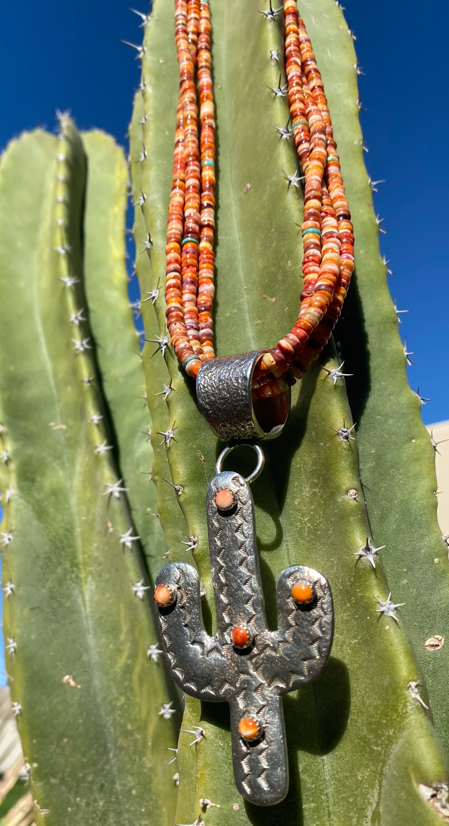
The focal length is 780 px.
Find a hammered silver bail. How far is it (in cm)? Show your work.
Location: (238, 400)
Edges: (202, 363), (274, 437)
Apparent span = sqrt((274 - 202)**2 + (437 - 363)**2) = 103 px
Physical span ~ 2.2 cm
Distance = focal length * physical span / apparent span = 780 * 2.2 / 103 = 16.7 cm
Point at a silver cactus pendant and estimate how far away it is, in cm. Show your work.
Location: (244, 635)
Edges: (222, 454), (269, 804)
Apparent span = sqrt((269 - 222)**2 + (804 - 454)**2) = 353 px
Physical span ~ 7.1 cm
Distance = focal length * physical span / apparent span = 780 * 7.1 / 353 = 15.7 cm
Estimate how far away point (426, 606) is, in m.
0.177
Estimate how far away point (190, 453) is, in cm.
18.1
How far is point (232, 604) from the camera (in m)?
0.162
